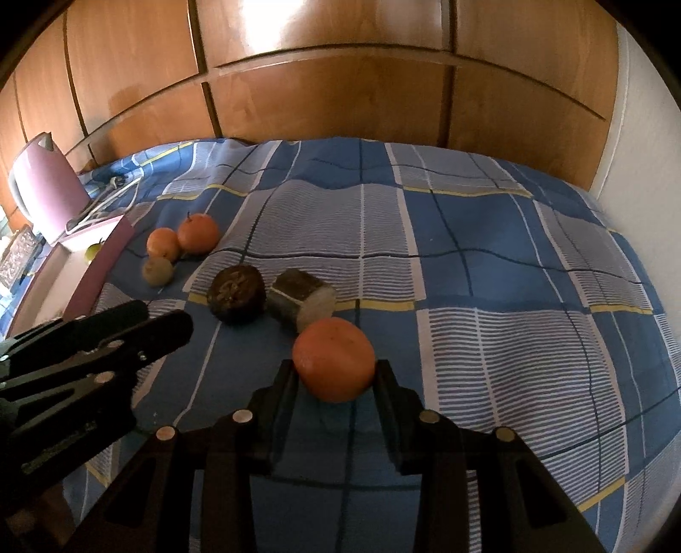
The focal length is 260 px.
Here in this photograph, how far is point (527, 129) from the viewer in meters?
0.29

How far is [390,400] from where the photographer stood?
85mm

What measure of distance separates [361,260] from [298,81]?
33.4 cm

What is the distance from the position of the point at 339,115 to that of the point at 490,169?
247 mm

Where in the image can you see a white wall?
(647,149)

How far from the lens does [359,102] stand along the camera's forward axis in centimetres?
32.6

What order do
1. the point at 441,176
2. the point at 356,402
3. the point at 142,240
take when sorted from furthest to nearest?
the point at 441,176, the point at 142,240, the point at 356,402

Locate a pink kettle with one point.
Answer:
[45, 187]

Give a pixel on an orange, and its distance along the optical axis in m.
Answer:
(333,360), 0.105 m

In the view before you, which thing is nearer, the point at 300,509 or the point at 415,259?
the point at 300,509

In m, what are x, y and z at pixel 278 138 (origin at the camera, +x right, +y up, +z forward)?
(-0.096, 0.272, 0.383)

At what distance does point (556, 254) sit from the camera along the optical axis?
0.19 m

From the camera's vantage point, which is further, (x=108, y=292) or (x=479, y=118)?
(x=479, y=118)

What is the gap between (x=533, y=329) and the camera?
0.474 feet

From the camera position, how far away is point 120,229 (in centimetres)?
22.3

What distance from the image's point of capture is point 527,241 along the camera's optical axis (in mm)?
199

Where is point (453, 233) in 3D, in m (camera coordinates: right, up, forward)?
(0.103, 0.055, 0.206)

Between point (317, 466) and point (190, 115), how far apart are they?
0.54m

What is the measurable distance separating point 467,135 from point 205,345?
46.8 centimetres

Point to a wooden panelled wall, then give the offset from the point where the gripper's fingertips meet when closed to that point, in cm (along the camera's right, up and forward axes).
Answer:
(341,85), offset (0.9, 36.0, 17.6)

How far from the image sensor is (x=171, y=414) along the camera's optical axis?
0.12 m
